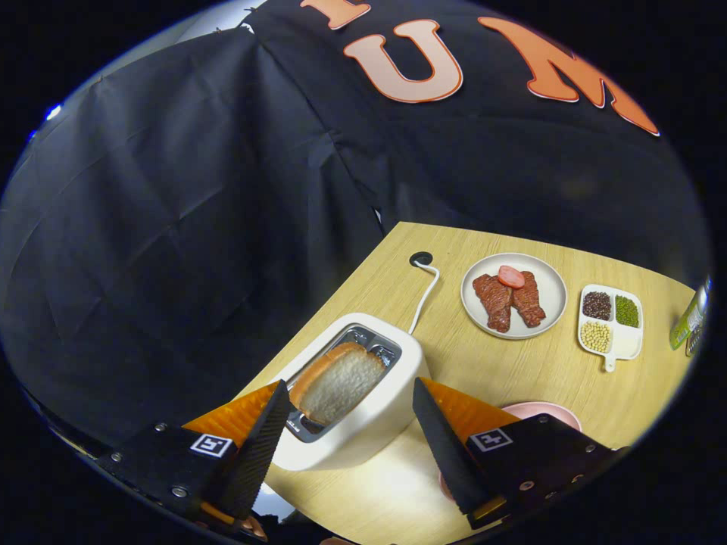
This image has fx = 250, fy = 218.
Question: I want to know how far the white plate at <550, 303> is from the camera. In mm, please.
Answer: The white plate at <550, 303> sits about 355 millimeters away.

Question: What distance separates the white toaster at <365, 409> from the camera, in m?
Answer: It's 0.185 meters away.

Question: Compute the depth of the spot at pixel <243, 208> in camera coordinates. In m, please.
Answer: Depth: 0.733 meters.

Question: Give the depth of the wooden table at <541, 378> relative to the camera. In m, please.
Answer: It's 0.272 meters away.

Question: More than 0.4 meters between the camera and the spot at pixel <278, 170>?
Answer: Yes.

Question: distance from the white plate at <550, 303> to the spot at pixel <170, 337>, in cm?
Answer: approx 100.0 centimeters

